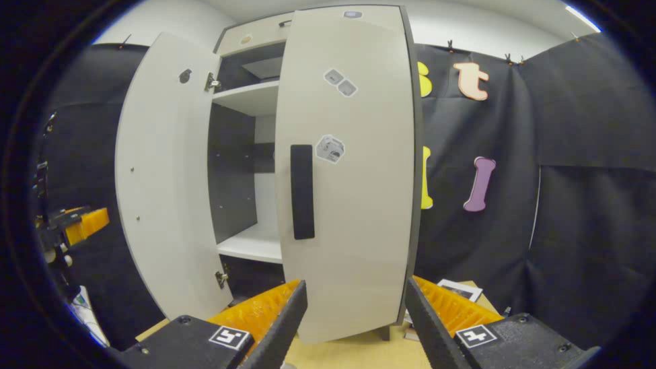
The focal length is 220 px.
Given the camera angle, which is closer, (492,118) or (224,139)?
(224,139)

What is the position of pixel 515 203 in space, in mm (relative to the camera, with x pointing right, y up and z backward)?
(915, -89, -754)

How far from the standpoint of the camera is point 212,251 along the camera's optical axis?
48.1 cm

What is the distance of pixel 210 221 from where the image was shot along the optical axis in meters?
0.489

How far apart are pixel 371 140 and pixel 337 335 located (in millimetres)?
484

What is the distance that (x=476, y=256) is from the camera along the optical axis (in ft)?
2.793

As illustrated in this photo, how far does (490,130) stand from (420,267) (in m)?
0.846

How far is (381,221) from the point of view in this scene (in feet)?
1.233

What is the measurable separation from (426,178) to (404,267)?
61.0 centimetres

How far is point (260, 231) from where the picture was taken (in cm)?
65.6

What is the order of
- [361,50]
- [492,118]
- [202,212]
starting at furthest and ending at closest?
[492,118] → [202,212] → [361,50]

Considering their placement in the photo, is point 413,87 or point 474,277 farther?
point 474,277

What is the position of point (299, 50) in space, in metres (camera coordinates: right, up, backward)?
(-0.057, 0.262, -0.300)

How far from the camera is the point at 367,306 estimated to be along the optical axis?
0.390 m

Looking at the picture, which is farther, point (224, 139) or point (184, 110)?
point (224, 139)

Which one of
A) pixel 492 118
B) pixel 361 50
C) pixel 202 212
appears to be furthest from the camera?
pixel 492 118

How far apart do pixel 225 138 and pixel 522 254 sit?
1442 millimetres

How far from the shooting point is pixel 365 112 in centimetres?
34.9

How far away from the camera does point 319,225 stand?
34.9 centimetres

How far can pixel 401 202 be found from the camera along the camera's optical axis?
0.383 m

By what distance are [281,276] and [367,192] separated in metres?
0.505

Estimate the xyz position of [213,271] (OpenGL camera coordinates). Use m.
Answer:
(-0.309, -0.248, -0.467)

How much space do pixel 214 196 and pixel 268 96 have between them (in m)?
0.324
